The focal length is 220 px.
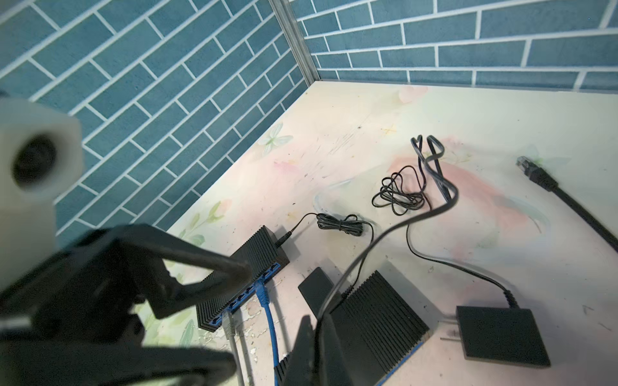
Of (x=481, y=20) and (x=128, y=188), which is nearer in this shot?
(x=481, y=20)

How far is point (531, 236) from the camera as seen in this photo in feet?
0.694

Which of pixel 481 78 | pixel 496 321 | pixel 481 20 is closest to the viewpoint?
pixel 496 321

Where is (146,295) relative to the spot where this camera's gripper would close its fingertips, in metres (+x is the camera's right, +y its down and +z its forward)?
(-0.110, 0.007, 0.049)

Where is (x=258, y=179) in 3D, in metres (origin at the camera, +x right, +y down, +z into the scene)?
(-0.120, -0.045, 0.474)

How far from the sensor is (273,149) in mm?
521

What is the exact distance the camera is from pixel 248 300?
31.3cm

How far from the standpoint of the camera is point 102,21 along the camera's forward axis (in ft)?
1.271

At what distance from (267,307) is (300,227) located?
0.389 ft

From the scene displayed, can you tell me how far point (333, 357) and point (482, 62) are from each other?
46.6cm

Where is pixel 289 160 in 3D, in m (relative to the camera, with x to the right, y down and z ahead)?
(-0.052, -0.082, 0.463)

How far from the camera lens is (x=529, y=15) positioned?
0.279 meters

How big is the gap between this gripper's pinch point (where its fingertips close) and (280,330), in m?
0.202

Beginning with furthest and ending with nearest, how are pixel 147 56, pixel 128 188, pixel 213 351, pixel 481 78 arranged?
pixel 128 188, pixel 147 56, pixel 481 78, pixel 213 351

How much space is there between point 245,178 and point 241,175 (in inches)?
0.86

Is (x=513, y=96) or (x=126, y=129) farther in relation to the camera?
(x=126, y=129)

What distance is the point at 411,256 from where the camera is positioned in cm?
24.9

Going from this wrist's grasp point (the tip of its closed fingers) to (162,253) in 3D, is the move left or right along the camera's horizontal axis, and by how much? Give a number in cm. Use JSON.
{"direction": "left", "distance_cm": 9.0}

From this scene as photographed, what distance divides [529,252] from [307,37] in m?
0.639

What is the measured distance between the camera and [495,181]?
255 millimetres

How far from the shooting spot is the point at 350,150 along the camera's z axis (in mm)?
397

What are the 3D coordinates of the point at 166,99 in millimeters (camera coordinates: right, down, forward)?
(-329, -214, 482)

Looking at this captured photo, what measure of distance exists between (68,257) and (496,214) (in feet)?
1.142

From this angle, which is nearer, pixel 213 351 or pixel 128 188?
pixel 213 351

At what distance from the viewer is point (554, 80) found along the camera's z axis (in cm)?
30.5

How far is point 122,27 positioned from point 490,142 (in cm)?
64.3

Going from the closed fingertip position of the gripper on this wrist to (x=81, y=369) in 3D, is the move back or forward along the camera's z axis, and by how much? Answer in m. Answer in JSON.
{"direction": "back", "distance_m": 0.020}
